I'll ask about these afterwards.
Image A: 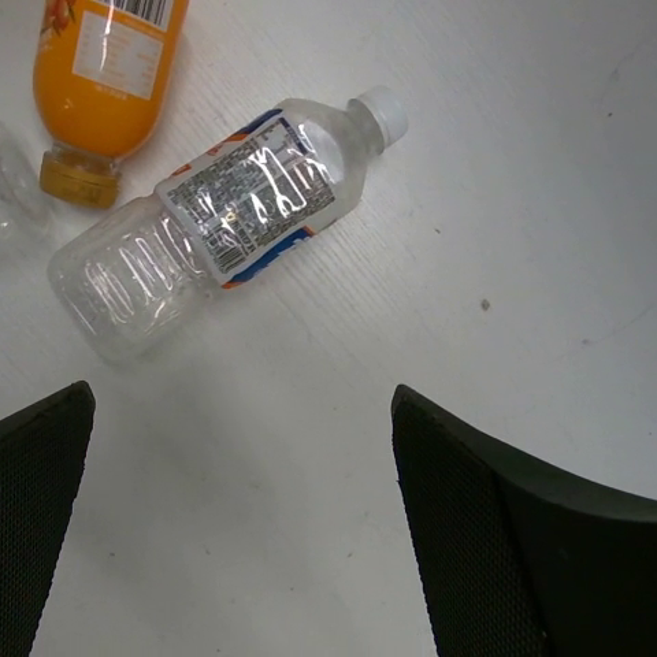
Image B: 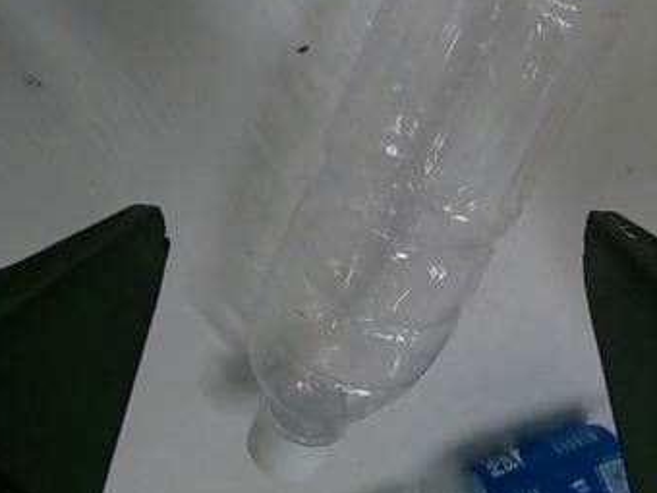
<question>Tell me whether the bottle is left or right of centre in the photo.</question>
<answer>Right.</answer>
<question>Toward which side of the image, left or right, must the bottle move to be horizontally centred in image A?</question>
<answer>Right.</answer>
